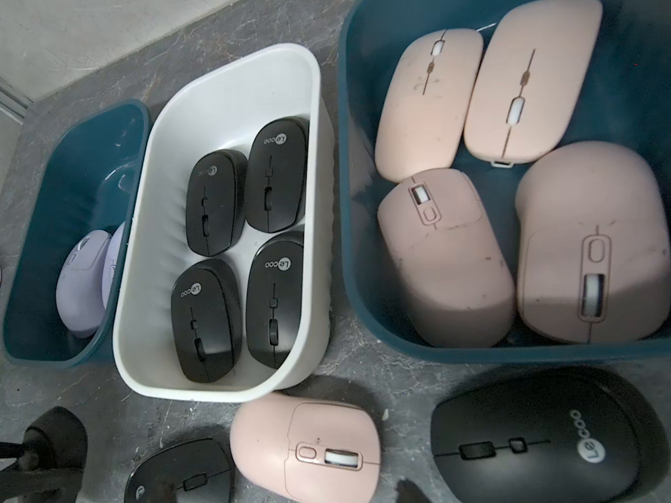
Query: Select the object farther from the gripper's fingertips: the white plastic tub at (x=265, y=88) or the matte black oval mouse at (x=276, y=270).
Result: The white plastic tub.
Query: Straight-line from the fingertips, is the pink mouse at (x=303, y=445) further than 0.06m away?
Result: Yes.
